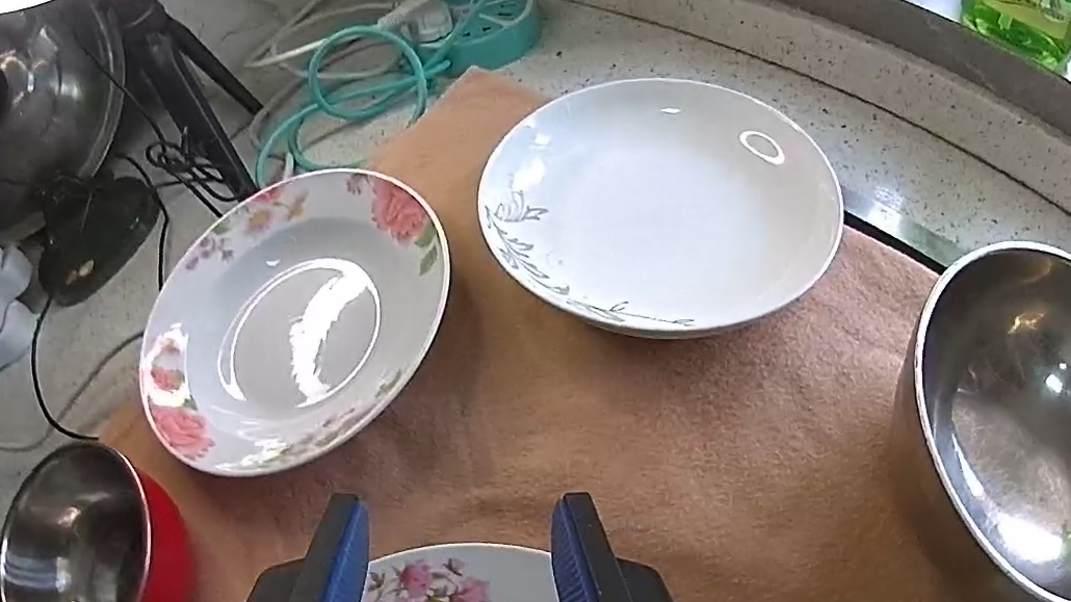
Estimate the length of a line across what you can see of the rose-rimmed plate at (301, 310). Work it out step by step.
Actual size: about 17.8 cm
Edges: (164, 444), (422, 199)
Size in pixels = sqrt((422 - 164)^2 + (444 - 199)^2) = 356 px
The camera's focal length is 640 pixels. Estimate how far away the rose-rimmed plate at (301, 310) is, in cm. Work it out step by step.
Distance from the camera = focal length * actual size / size in pixels = 640 * 17.8 / 356 = 32.0 cm
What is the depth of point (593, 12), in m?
0.49
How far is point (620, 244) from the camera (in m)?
0.31
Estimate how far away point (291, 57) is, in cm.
43.0
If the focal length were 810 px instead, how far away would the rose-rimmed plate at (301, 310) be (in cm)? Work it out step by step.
Distance from the camera = focal length * actual size / size in pixels = 810 * 17.8 / 356 = 40.5 cm
